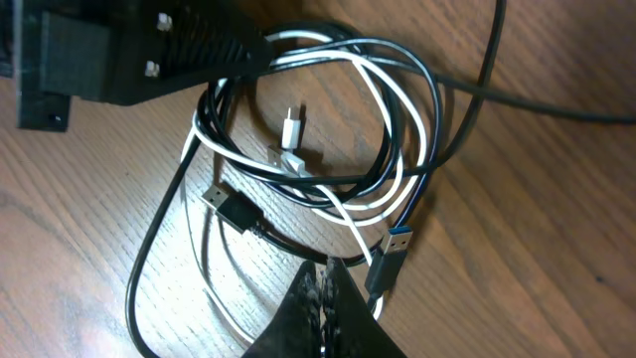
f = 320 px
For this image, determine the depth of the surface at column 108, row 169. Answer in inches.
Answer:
Looks like 8.4 in.
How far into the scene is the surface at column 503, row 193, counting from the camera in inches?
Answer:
It's about 6.8 in away.
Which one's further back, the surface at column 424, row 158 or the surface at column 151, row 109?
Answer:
The surface at column 151, row 109 is further away.
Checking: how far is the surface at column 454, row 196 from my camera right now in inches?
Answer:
7.0 in, roughly.
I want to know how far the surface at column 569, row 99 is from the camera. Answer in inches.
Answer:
The camera is 6.4 in from the surface at column 569, row 99.
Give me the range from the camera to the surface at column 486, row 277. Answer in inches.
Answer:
Around 7.0 in.
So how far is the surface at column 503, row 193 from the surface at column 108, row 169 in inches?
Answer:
9.6 in
